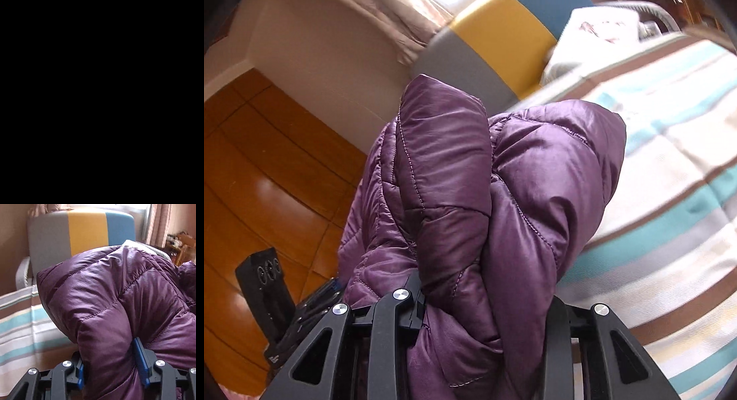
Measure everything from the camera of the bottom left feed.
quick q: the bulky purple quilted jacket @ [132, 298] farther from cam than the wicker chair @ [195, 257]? No
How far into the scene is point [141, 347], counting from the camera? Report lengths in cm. ~9.3 cm
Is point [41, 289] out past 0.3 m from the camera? No
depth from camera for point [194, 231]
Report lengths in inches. ~59.7 in
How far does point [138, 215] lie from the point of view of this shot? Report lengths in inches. ~49.5 in
